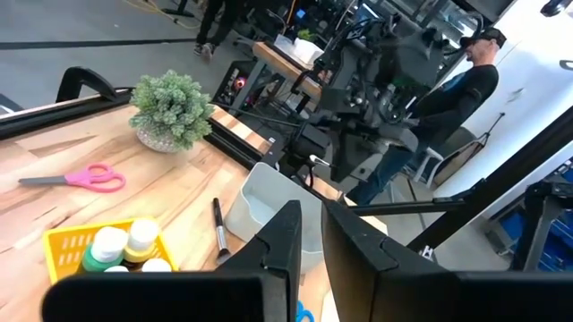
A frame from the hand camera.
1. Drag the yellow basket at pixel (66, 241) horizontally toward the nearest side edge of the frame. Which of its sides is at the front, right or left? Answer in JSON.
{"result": "left"}
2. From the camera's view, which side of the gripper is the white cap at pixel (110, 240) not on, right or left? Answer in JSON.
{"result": "right"}
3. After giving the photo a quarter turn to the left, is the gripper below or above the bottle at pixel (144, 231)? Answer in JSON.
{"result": "above"}
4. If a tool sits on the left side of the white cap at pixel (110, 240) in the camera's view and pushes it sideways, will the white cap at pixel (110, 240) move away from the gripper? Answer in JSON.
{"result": "no"}
